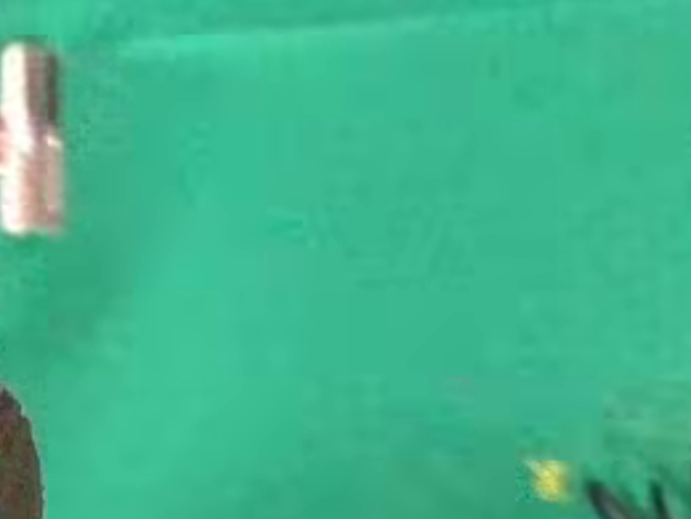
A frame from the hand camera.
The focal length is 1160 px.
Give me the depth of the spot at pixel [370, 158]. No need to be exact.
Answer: 40cm
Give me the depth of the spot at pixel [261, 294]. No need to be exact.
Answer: 38cm
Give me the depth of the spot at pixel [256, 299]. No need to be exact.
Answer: 38cm
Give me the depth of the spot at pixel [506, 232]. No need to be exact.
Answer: 39cm
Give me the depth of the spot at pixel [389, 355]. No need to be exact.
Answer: 37cm
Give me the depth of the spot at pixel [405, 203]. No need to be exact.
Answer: 39cm
